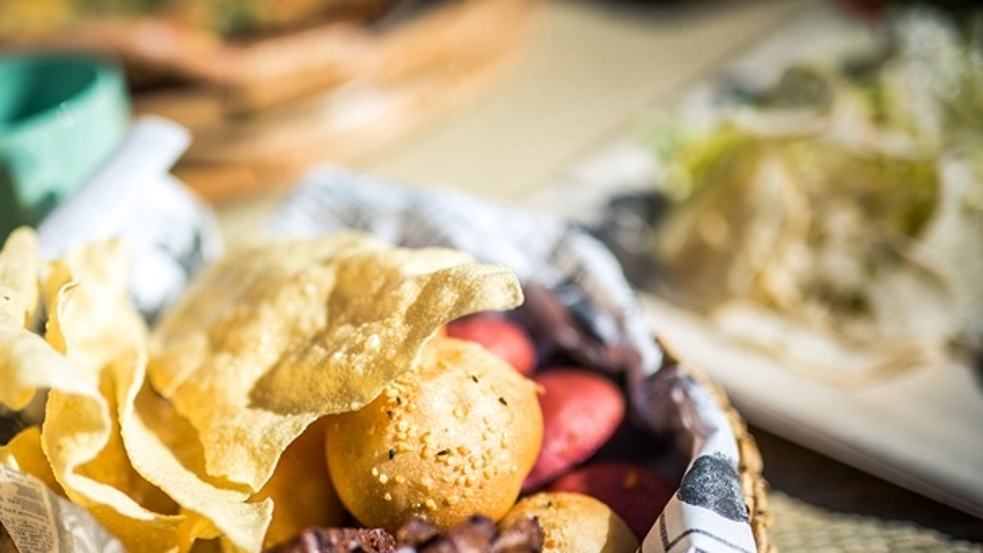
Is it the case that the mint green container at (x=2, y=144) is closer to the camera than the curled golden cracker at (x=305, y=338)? No.
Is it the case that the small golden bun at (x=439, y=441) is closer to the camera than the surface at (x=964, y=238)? Yes.
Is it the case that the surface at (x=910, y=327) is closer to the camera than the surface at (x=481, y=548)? No.
